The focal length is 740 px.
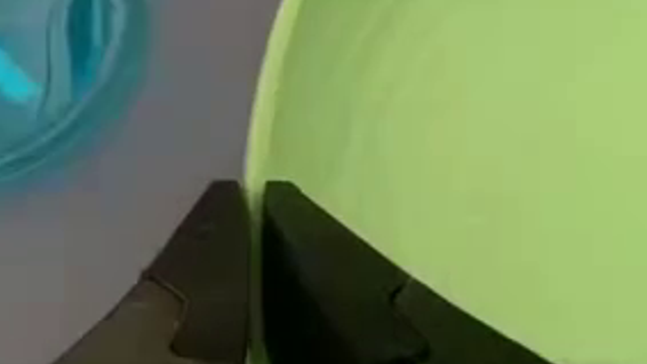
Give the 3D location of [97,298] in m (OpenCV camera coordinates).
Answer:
(-0.075, 0.039, 0.243)

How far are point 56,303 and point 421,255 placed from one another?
14.2 cm

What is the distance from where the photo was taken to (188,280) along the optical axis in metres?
0.073

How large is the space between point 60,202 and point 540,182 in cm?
16.4

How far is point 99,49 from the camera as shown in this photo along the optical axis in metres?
0.277

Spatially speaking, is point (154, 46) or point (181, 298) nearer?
point (181, 298)

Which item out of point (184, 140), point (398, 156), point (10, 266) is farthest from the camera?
point (184, 140)

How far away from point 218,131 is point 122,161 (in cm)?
3.7

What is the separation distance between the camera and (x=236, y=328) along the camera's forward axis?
0.066m

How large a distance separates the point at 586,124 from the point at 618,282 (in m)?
0.032

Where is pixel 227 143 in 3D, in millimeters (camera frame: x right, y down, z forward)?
(-36, -14, 272)

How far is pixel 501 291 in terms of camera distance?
156mm

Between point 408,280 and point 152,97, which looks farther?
point 152,97

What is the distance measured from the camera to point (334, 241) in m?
0.087

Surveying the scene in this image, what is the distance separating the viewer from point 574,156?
0.162 m

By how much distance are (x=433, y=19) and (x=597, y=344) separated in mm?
72

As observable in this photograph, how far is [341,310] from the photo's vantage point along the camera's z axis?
7.1 cm

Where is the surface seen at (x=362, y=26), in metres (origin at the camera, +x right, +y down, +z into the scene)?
(0.007, -0.029, 0.140)

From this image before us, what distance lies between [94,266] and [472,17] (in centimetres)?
15.4

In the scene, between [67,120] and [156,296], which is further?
[67,120]

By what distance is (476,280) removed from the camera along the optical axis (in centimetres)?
15.4

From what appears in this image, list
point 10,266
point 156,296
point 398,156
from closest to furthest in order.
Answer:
point 156,296 → point 398,156 → point 10,266

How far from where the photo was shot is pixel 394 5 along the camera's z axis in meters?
0.144
